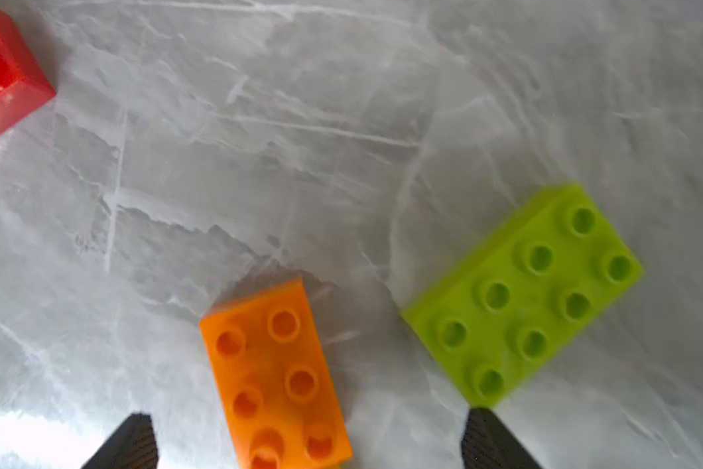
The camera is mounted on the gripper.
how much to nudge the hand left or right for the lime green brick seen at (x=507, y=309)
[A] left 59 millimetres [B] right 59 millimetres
[B]

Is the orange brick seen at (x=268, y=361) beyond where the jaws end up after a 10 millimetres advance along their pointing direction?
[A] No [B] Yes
[B]

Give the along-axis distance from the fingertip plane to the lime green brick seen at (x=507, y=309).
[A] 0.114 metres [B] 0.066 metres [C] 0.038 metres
[C]

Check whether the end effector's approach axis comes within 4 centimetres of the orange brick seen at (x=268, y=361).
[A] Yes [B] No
[A]

